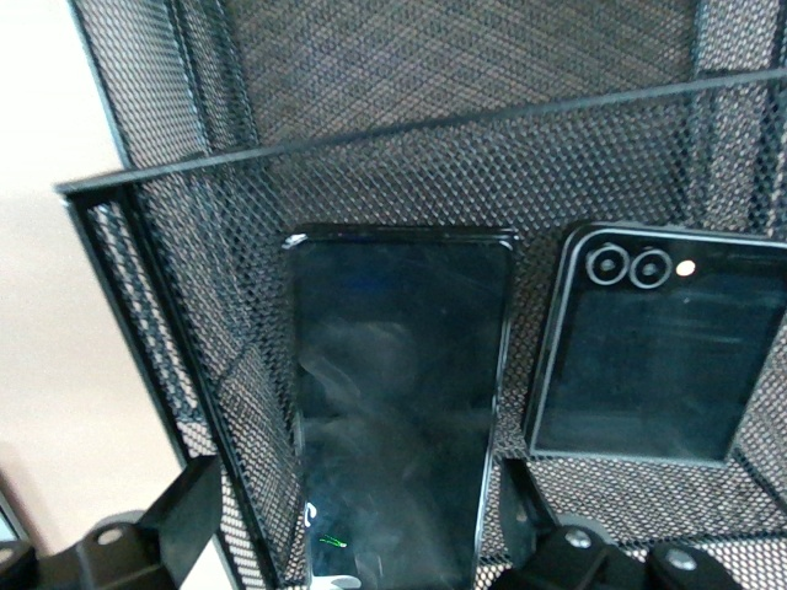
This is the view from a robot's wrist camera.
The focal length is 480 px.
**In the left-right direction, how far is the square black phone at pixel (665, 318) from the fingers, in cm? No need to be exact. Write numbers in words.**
Nine centimetres right.

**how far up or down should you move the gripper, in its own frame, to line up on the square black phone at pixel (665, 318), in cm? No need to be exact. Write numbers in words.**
Five centimetres up.

